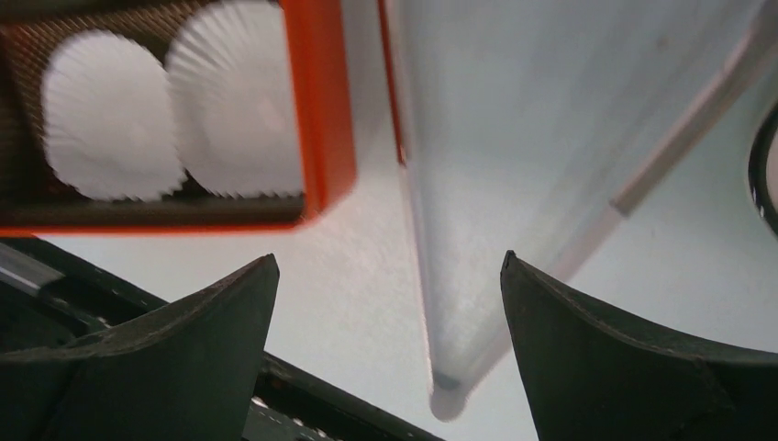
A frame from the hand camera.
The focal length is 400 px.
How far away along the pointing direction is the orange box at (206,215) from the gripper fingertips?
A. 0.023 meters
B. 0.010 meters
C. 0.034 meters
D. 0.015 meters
C.
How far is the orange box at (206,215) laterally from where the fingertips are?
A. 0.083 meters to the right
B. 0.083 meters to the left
B.
